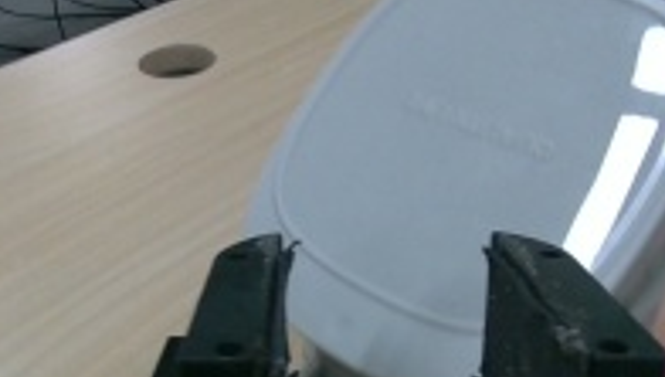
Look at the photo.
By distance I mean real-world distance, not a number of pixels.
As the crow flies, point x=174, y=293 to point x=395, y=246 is 8.2 in.
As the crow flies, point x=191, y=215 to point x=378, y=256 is 10.0 in.
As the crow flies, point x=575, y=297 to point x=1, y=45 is 64.5 in.
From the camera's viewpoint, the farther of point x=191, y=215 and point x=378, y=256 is point x=191, y=215.
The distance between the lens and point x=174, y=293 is 13.1 in.
